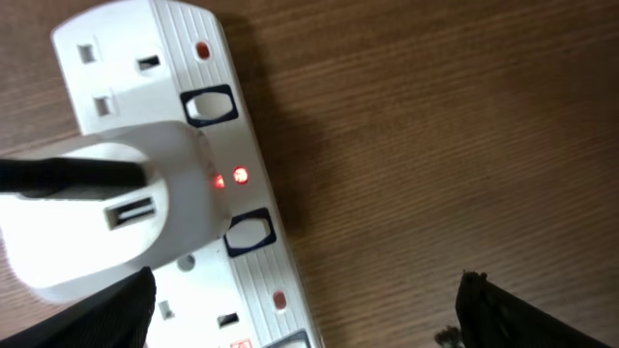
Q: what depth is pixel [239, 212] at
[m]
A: Roughly 0.128 meters
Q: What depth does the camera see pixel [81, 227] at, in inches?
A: Roughly 3.6 inches
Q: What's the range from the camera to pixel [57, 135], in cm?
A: Roughly 15.1 centimeters
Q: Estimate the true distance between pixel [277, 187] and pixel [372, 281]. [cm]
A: Roughly 6.5 centimeters
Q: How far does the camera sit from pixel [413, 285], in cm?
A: Roughly 15.1 centimeters
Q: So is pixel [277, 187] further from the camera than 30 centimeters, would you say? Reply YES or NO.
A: NO
